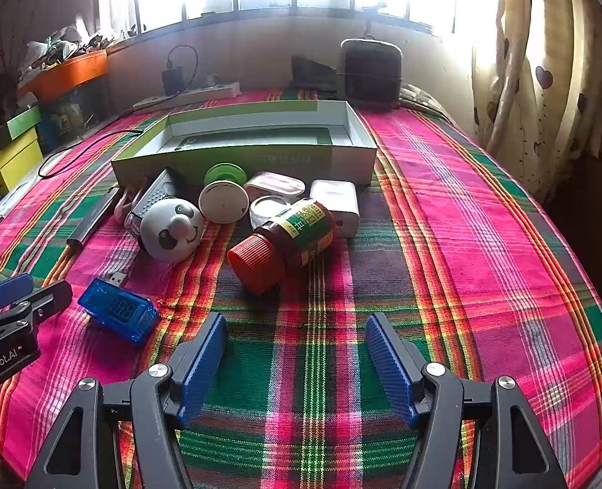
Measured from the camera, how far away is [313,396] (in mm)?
99

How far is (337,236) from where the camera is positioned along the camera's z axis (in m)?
0.171

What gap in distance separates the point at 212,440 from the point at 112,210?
8.32 inches

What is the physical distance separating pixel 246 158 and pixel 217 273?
3.96 inches

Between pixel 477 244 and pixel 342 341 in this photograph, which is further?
pixel 477 244

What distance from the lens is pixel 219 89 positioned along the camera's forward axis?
473 millimetres

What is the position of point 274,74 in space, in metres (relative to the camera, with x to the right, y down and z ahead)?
(-0.063, -0.417, 0.544)

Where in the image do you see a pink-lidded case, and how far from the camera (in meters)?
(274, 184), 0.177 meters

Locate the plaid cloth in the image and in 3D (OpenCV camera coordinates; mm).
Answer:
(445, 238), at (106, -5, 172)

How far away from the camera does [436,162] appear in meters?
0.266

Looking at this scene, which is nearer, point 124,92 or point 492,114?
point 492,114

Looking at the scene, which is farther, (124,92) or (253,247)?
(124,92)

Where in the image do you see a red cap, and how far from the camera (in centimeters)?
(257, 263), 12.2 centimeters

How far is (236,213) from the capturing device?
17.7 centimetres

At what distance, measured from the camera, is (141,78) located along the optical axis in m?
0.509

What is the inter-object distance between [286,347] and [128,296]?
0.087 metres

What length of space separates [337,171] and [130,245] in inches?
6.81

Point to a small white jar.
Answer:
(268, 210)

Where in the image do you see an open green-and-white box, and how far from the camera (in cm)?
[253,152], 19.7 cm

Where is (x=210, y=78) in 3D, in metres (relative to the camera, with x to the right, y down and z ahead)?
(-0.206, -0.386, 0.496)

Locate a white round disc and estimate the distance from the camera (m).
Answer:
(223, 201), 0.168 m

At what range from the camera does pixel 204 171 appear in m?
0.205

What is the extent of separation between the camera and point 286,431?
87 mm
